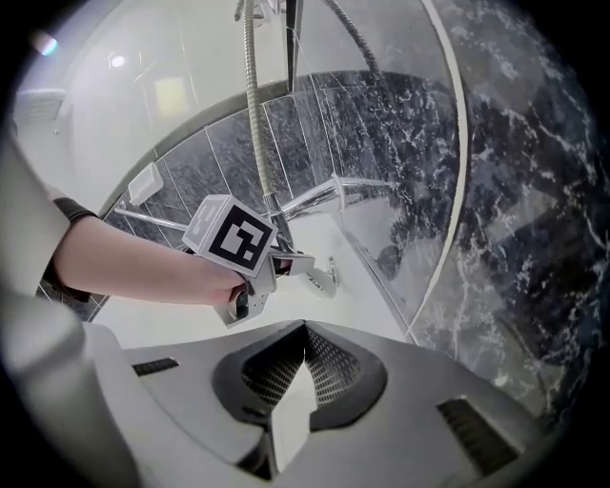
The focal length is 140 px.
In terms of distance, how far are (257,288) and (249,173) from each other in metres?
0.496

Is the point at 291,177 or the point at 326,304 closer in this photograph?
the point at 326,304

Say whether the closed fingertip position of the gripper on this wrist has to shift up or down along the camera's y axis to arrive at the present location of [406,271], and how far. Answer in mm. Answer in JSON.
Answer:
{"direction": "up", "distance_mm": 32}

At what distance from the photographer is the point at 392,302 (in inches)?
6.00

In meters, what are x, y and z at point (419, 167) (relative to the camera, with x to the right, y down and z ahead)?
(0.066, -0.047, 0.065)

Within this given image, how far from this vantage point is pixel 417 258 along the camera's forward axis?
0.304 ft

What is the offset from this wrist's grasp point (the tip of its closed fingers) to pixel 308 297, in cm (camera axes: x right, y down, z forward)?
(1.1, 5.6, 19.8)

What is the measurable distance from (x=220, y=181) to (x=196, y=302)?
53.1 cm

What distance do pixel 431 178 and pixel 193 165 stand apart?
27.61 inches

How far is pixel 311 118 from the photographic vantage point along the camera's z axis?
10.33 inches

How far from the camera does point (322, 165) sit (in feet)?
1.065

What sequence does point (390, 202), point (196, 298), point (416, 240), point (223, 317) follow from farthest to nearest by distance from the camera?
1. point (223, 317)
2. point (196, 298)
3. point (390, 202)
4. point (416, 240)

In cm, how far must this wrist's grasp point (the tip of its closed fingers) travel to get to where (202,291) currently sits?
11.0

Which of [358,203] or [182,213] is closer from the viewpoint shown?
[358,203]

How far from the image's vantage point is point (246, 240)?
0.473 feet

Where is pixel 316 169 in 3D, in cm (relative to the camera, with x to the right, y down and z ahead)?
(3.3, -25.0, 42.3)

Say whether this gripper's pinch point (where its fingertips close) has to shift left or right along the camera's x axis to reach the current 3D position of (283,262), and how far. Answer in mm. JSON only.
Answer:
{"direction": "left", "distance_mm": 26}

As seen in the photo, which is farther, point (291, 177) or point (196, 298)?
point (291, 177)

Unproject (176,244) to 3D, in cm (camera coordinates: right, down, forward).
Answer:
(-68.2, -1.8, 60.6)

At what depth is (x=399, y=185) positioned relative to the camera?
0.296 ft

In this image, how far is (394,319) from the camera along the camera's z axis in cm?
15.0

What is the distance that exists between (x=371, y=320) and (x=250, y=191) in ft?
1.891

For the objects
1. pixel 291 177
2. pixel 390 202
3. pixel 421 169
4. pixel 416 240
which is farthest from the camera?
pixel 291 177

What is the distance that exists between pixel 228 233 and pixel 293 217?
0.167m

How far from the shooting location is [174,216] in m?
0.531

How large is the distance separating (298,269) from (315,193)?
14.4 centimetres

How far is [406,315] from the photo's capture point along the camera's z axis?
123 millimetres
